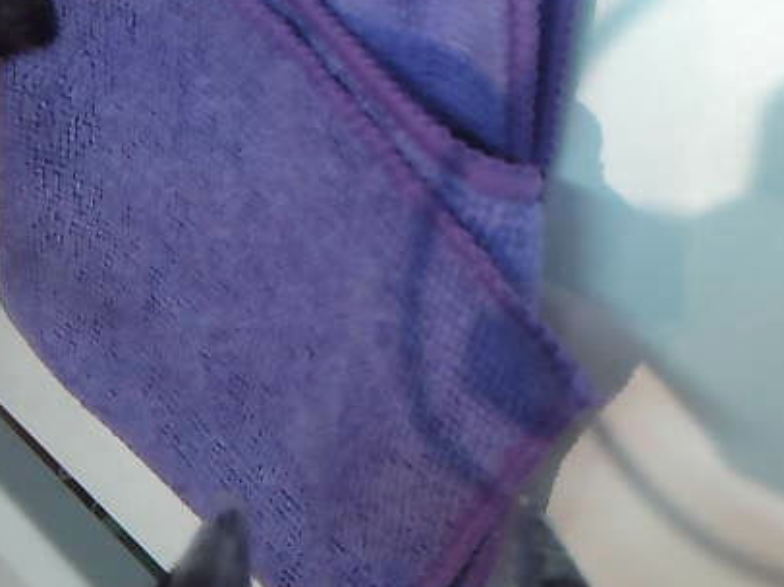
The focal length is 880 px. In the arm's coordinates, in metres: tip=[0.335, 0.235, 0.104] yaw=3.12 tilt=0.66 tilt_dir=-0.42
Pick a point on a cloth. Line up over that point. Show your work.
Cloth: pixel (267, 213)
Where the gripper would land: (568, 365)
Gap right in the image: about -0.070 m
Gap up in the image: about 0.004 m
Image right, in the arm's axes = (cos(yaw), sin(yaw)) = (cos(3.12), sin(3.12)) = (-1.000, 0.022)
Image up, in the arm's axes = (-sin(yaw), cos(yaw)) = (-0.022, -1.000)
Move = gap right * image right + gap up * image up = -0.070 * (-1.000, 0.022) + 0.004 * (-0.022, -1.000) = (0.070, -0.006) m
New position = tip + move = (0.335, 0.235) + (0.070, -0.006) = (0.405, 0.229) m
Distance to move = sqrt(0.070^2 + (-0.006)^2) = 0.070 m
Lined up to begin with (within 0.02 m)? 0.070 >= 0.02, so no
